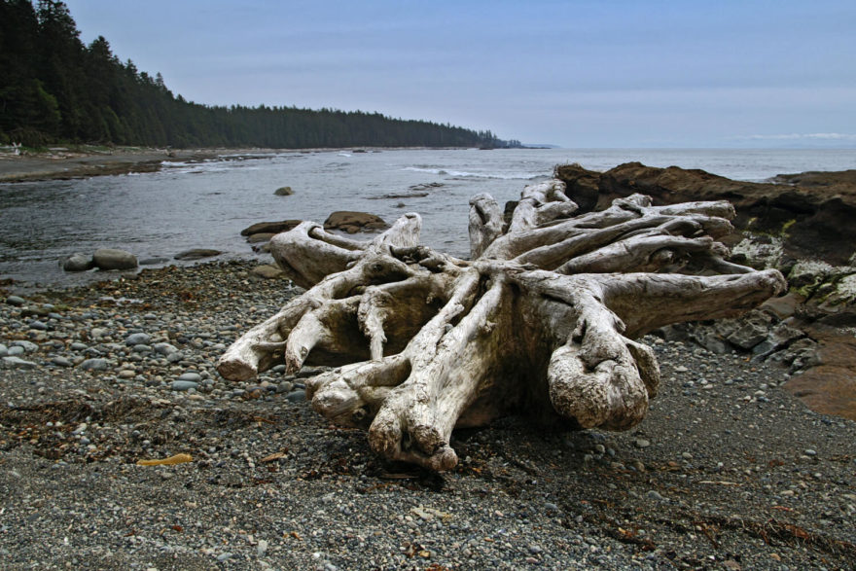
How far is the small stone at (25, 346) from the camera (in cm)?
546.9
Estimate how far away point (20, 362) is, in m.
4.895
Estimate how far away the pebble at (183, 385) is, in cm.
492.6
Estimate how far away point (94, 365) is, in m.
5.188
